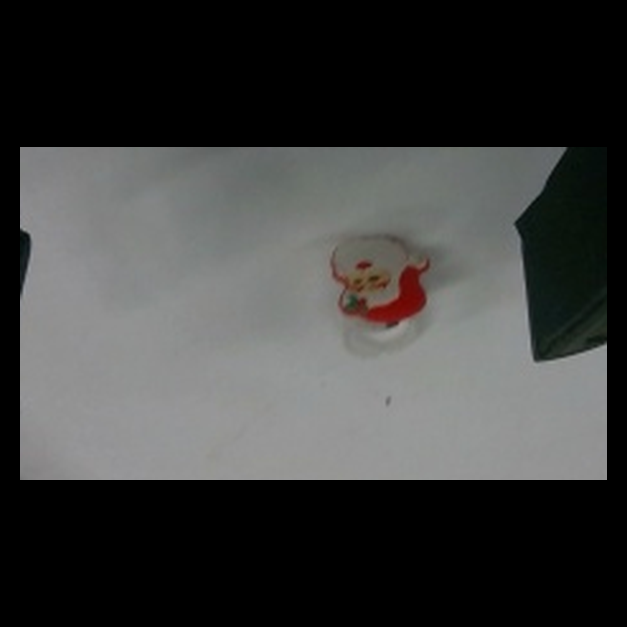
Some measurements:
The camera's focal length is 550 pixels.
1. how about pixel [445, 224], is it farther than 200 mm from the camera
No
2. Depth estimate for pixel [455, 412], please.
166 mm
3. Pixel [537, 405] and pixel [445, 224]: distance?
64 mm
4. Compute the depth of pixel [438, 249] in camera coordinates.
141 mm
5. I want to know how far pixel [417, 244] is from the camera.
141 mm
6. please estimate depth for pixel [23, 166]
142 mm
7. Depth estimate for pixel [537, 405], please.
161 mm
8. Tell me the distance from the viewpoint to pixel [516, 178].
130 mm
